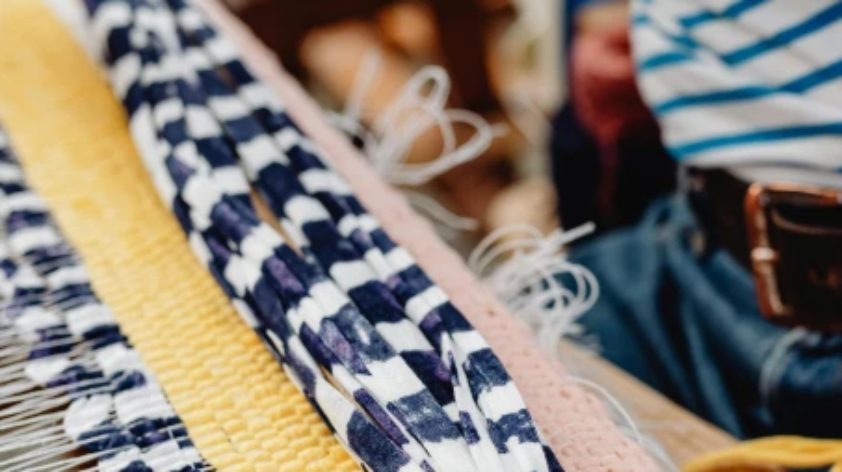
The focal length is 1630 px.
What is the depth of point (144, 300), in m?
0.479
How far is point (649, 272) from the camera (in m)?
0.650
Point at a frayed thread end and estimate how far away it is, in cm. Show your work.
Pixel: (538, 279)
Opposite edges: (489, 235), (580, 327)
Apparent size = √((580 - 489)² + (327 - 235)²) = 129 px
Actual size ≈ 4.2 cm
Depth = focal length × actual size / apparent size = 1630 × 4.2 / 129 = 53.1 cm
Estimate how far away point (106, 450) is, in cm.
43.5
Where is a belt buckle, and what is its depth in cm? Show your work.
Pixel: (768, 242)
Opposite edges: (763, 314), (792, 184)
Apparent size = √((792 - 763)² + (314 - 184)²) = 133 px
Actual size ≈ 4.5 cm
Depth = focal length × actual size / apparent size = 1630 × 4.5 / 133 = 55.2 cm
